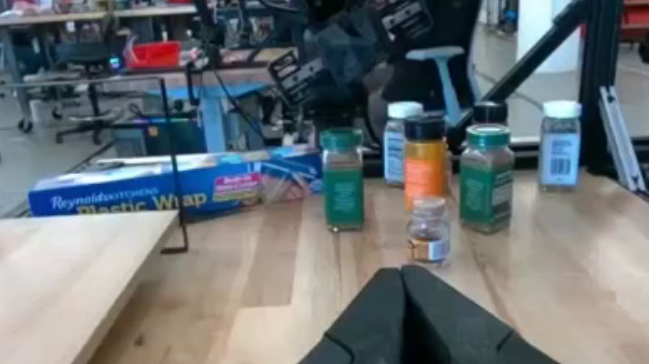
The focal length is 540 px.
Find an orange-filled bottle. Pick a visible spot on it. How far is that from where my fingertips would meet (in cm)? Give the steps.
Where the fingertips would meet: pixel (401, 290), depth ≈ 11.0 cm
Orange-filled bottle: pixel (424, 126), depth ≈ 59.3 cm
Forward = object depth - fingertip depth = 59.3 - 11.0 = 48.3 cm
Right of the fingertips ≈ 6.9 cm
Down from the fingertips ≈ -9.5 cm
Straight-line distance = √(forward² + right² + down²) = √(48.3² + 6.9² + (-9.5)²) = 49.7 cm
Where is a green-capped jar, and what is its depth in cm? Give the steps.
Pixel: (487, 159)
Opposite edges: (487, 124), (487, 232)
Apparent size = 232 - 124 = 108 px
Actual size ≈ 11.5 cm
Distance = focal length · actual size / apparent size = 540 · 11.5 / 108 = 57.5 cm
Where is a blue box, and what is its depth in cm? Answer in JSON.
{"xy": [231, 181], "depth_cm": 66.5}
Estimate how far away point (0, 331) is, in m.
0.36
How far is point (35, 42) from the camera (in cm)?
371.6
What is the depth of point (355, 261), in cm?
52.8
